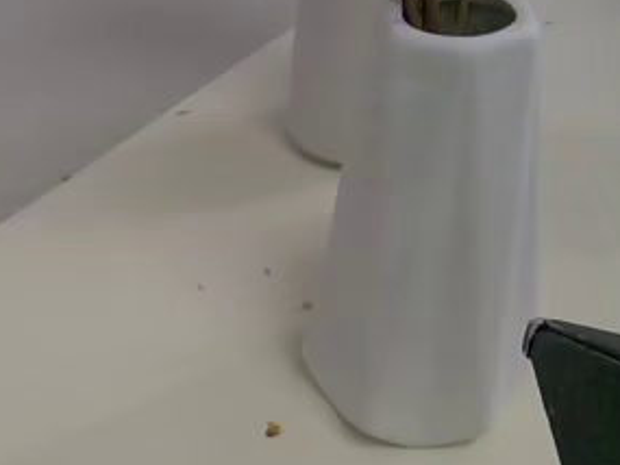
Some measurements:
- camera range to the short vase @ (x=429, y=224): 252 millimeters
- depth order point (x=290, y=168) vs point (x=425, y=285) - farther: point (x=290, y=168)
- point (x=399, y=296) or point (x=238, y=135) nearer camera: point (x=399, y=296)
